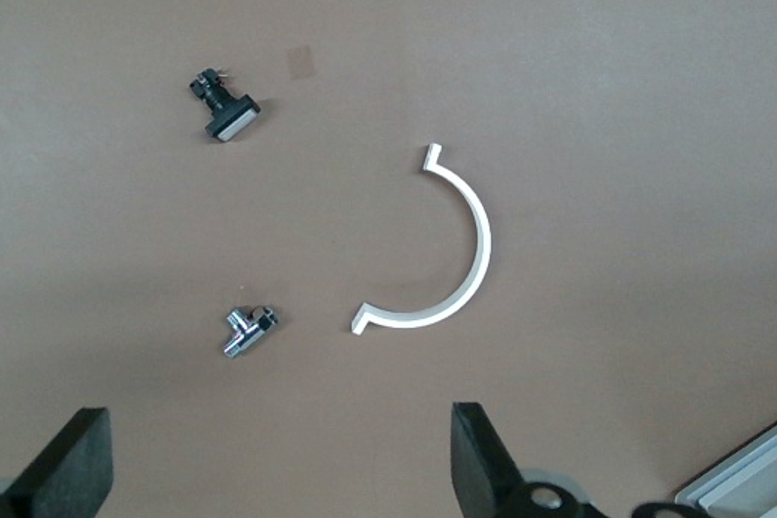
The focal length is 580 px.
Distance from the claw tips to the white curved strip is estimated at 0.387 meters.
